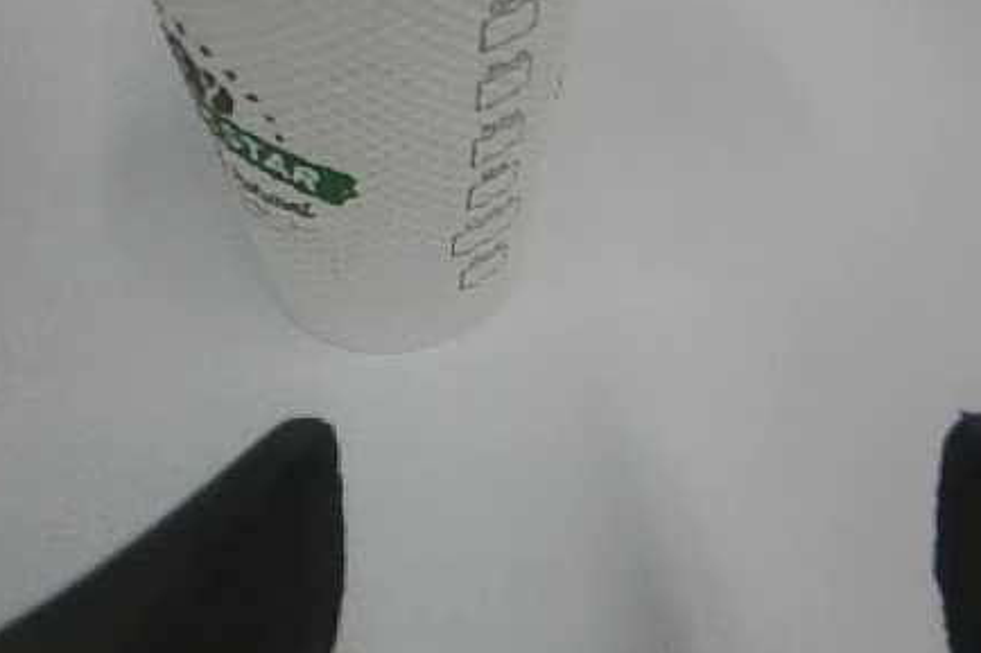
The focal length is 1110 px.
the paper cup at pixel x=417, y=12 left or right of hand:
left
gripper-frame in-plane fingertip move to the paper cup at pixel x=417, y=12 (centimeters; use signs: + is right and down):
[-3.3, -4.0]
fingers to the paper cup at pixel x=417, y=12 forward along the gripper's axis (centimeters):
6.4
